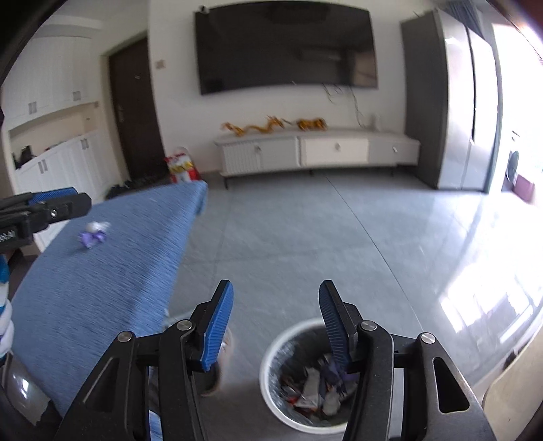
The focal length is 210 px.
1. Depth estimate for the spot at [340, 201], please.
1.36 metres
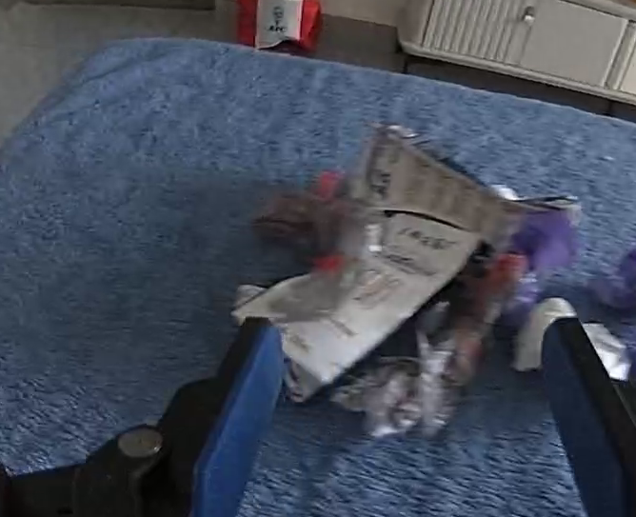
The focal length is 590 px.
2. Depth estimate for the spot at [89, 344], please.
0.26 metres
